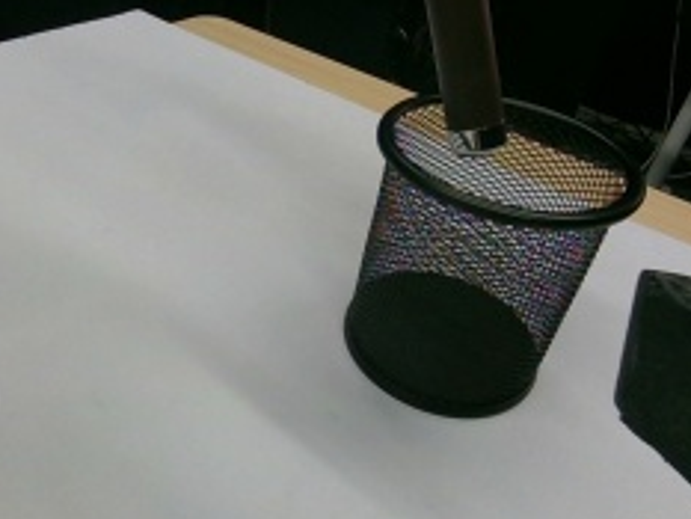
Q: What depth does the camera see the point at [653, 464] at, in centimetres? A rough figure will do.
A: The point at [653, 464] sits about 26 centimetres away.
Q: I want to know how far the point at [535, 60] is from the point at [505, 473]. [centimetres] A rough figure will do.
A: Close to 150 centimetres.
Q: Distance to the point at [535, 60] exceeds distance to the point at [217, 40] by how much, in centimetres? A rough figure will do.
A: My estimate is 101 centimetres.
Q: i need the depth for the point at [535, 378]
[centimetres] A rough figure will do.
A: I'd say 28 centimetres.
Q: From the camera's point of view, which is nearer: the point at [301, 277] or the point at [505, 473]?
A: The closer one is the point at [505, 473].
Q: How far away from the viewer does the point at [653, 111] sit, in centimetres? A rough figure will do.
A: Its depth is about 182 centimetres.
